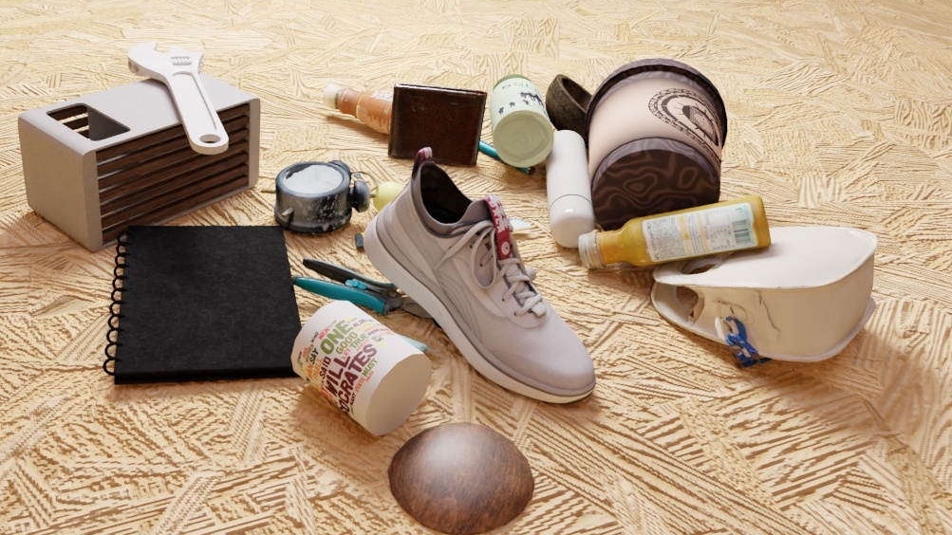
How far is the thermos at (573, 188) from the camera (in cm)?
105.2
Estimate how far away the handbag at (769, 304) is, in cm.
87.7
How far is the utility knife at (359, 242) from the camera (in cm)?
96.5
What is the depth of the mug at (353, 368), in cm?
72.4
